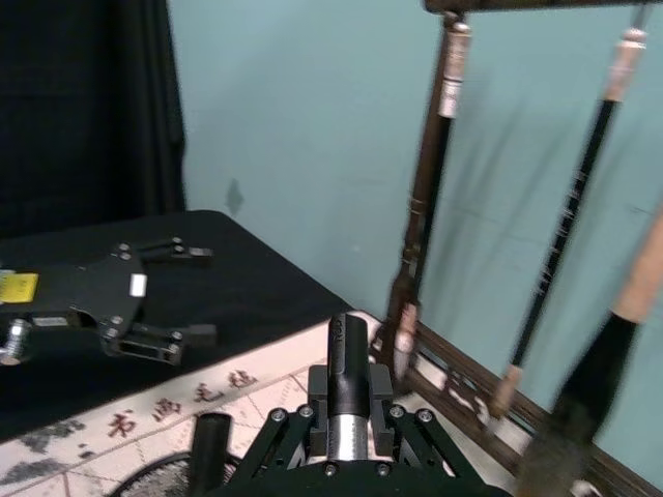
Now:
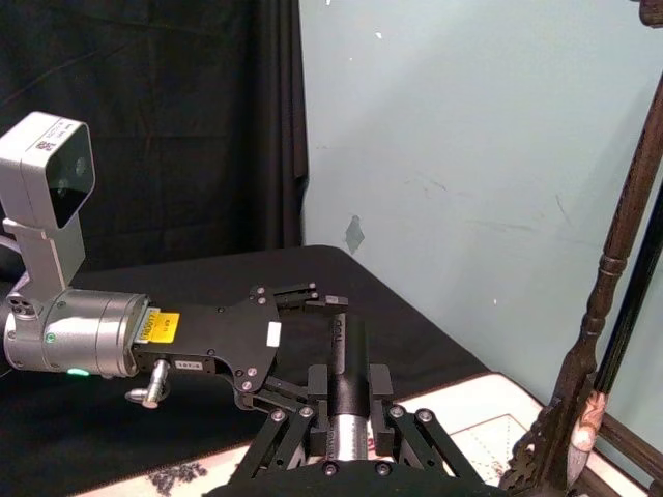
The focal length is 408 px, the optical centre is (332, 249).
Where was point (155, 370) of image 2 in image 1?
[13, 328]
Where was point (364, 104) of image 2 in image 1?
[234, 66]
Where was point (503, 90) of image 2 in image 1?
[352, 57]
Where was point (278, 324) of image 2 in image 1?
[142, 276]
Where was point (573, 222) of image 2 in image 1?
[407, 174]
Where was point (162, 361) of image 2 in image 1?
[20, 320]
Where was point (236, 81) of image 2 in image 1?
[97, 34]
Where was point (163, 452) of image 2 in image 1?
[34, 417]
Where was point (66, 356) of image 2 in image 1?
out of view
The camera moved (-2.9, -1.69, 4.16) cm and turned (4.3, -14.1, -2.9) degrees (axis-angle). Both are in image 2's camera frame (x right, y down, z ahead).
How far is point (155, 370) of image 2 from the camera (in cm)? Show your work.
Match in image 1: (13, 328)
Lens distortion: small
With the camera's turn undone = (13, 328) rotated by (-4.3, 14.1, 2.9) degrees = (144, 335)
Disparity in y = 335 - 370 = -35 px
Pixels from centre = 335 - 249 = 86 px
Depth = (focal length × move down - pixels from centre × move ahead) / disparity = (408 × (-1.69) - 86 × 4.16) / (-35) = (-689.52 - 357.76) / (-35) = -1047.28 / (-35) = 29.9 cm
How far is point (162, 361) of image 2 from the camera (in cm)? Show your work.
Match in image 1: (20, 320)
Lens distortion: small
With the camera's turn undone = (20, 320) rotated by (-4.3, 14.1, 2.9) degrees = (150, 328)
Disparity in y = 328 - 361 = -33 px
Pixels from centre = 328 - 249 = 79 px
Depth = (focal length × move down - pixels from centre × move ahead) / disparity = (408 × (-1.69) - 79 × 4.16) / (-33) = (-689.52 - 328.64) / (-33) = -1018.16 / (-33) = 30.9 cm
